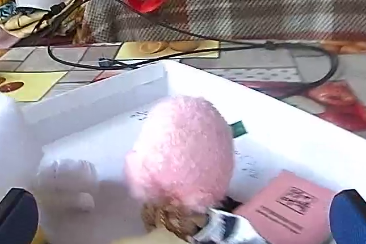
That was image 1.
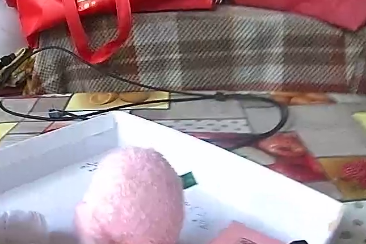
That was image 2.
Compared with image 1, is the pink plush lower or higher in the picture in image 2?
lower
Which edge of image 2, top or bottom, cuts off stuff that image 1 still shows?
bottom
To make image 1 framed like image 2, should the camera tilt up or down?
up
